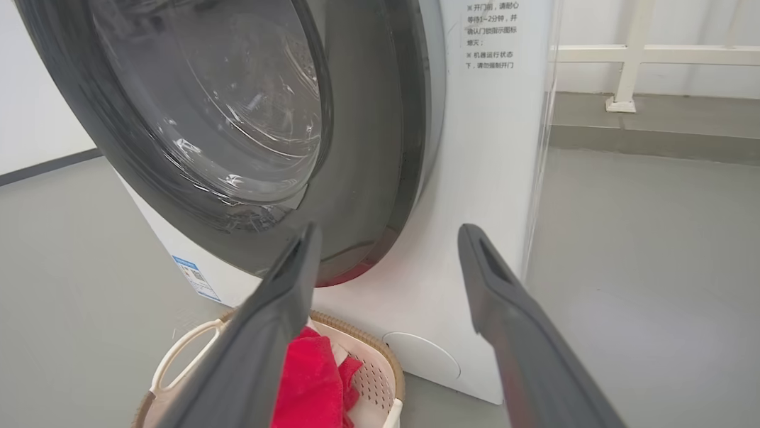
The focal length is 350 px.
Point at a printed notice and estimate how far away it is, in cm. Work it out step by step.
Pixel: (490, 15)
Edges: (462, 25), (520, 30)
Span in the image = √((520 − 462)² + (30 − 25)²) = 58 px
Actual span ≈ 3.6 cm
Depth = focal length × actual span / span in the image = 350 × 3.6 / 58 = 21.7 cm
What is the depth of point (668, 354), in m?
0.525
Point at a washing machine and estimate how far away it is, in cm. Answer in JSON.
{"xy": [346, 12], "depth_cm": 20.4}
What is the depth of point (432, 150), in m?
0.265
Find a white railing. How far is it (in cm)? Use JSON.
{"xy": [636, 52], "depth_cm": 94.7}
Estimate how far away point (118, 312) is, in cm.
78.3
